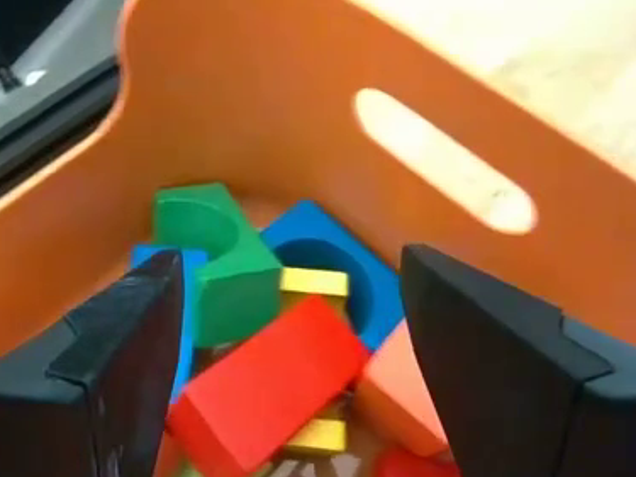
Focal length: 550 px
1. Which way is the blue block at 309,240 from the fingertips, left or right, and how far? (Unit: mm)
Right 16 millimetres
2. In the wrist view, how should the gripper be shifted to sit in line with the orange bin at 253,51?
(A) left 5 millimetres / up 35 millimetres
(B) left 5 millimetres / down 35 millimetres
A
3. How far is the tall red block at 245,406 from the end of the gripper fingers?
(A) 68 millimetres
(B) 141 millimetres
(C) 32 millimetres
A
4. tcp to the green block at 200,221 along the approach axis, how far
(A) 45 millimetres
(B) 94 millimetres
B
5. Which way, and how far, should the hand shift sideways to be centered on the green block at 200,221?
(A) left 24 millimetres
(B) right 24 millimetres
A
6. How far is the orange bin at 253,51 in front of your fingers, counting only the direction they point?
(A) 84 millimetres
(B) 58 millimetres
(C) 40 millimetres
A
